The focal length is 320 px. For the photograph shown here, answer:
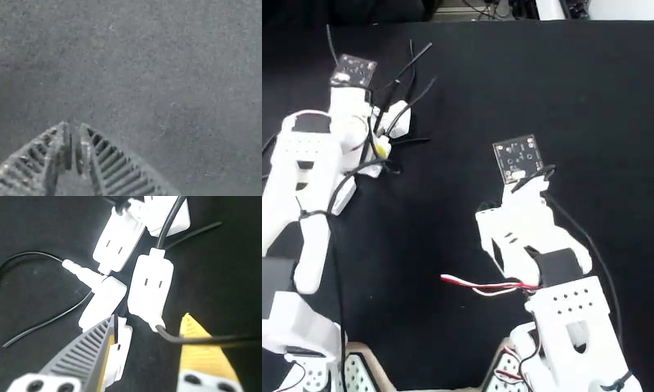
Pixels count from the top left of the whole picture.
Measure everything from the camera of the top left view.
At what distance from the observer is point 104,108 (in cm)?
20.1

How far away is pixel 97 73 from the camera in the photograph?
0.672 ft

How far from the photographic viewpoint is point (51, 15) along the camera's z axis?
210 millimetres

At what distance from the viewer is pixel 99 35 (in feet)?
0.689

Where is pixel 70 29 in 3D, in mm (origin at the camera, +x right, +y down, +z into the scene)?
(-40, -45, 209)

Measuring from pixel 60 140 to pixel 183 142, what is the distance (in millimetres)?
100

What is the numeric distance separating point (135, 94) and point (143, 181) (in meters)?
0.109

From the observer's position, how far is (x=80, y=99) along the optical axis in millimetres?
201

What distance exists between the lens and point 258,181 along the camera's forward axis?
0.201 metres

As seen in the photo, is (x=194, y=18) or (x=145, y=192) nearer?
(x=145, y=192)

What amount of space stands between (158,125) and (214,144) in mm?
35

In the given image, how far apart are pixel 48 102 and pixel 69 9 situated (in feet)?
0.210

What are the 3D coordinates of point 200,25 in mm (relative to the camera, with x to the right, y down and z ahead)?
(45, -48, 217)

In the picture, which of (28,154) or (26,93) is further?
(26,93)

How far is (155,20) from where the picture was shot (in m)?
0.215

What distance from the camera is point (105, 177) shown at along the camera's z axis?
0.102m

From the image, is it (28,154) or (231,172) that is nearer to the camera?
(28,154)

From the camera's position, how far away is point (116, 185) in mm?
99

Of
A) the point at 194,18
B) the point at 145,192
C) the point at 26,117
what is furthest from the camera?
the point at 194,18

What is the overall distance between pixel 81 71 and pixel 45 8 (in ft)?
0.166

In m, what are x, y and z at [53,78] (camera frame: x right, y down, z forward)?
(-0.049, -0.013, 0.202)

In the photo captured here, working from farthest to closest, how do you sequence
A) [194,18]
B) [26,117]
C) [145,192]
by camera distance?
[194,18], [26,117], [145,192]

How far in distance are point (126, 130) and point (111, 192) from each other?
0.104m
